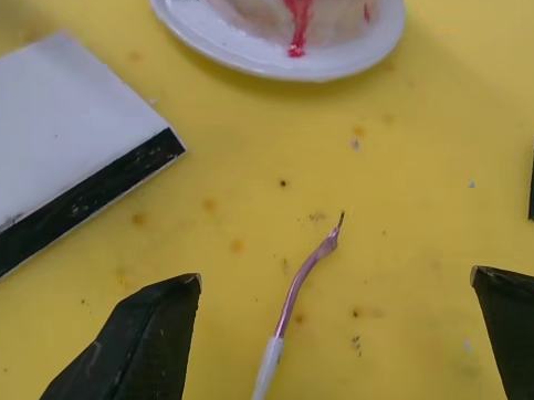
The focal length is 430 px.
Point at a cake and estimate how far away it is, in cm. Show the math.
Pixel: (300, 13)
Edge pixels: (222, 16), (376, 16)
Size in pixels = 376 - 222 = 154 px
Actual size ≈ 6.6 cm
Depth = focal length × actual size / size in pixels = 430 × 6.6 / 154 = 18.4 cm
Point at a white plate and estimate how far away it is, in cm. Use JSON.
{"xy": [189, 17], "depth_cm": 18.0}
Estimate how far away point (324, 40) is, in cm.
17.9
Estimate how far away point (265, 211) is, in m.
0.158
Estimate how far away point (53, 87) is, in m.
0.162
